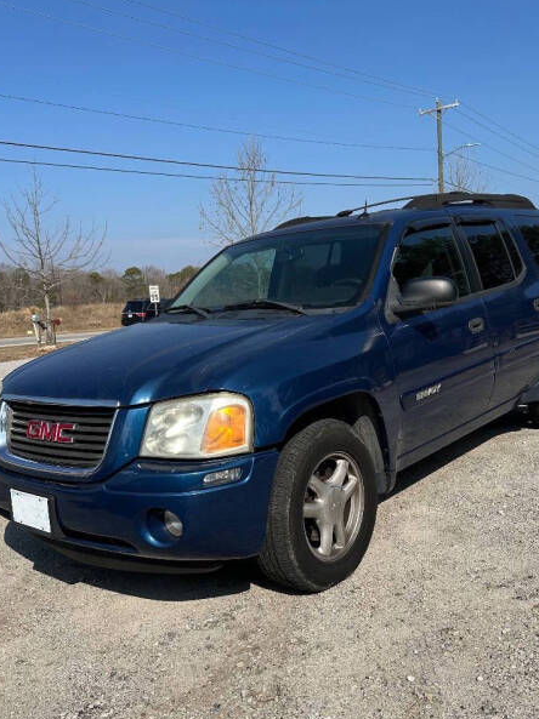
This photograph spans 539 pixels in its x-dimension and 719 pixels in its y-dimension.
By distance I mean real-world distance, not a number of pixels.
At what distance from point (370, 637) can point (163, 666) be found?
2.76 ft

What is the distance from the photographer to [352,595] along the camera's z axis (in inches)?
124

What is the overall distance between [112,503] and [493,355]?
9.28 ft

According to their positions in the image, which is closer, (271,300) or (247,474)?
(247,474)

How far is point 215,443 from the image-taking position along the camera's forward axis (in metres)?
2.78

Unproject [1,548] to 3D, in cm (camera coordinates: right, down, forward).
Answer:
(-158, 112, 405)

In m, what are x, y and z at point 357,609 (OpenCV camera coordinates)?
(0.39, 1.11, 3.03)

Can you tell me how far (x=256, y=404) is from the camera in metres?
2.84

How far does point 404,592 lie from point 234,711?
107 centimetres

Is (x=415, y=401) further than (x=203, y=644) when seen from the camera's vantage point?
Yes

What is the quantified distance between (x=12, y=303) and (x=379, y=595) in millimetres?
49736

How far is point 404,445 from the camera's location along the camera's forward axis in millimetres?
3761

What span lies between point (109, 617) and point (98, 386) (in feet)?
3.50

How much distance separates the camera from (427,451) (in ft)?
13.2

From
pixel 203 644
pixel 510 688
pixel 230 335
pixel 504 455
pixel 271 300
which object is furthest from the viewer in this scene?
pixel 504 455

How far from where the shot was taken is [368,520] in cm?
337

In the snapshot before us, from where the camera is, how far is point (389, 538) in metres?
3.76

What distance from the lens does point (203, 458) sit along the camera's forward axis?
9.06 feet

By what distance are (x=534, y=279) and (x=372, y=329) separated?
2344mm

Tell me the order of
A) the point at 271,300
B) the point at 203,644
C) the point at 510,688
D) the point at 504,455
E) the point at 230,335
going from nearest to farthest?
the point at 510,688 → the point at 203,644 → the point at 230,335 → the point at 271,300 → the point at 504,455

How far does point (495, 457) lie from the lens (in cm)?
514

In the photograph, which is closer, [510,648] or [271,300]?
[510,648]

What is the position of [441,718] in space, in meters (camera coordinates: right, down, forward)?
(0.57, 1.19, 2.27)
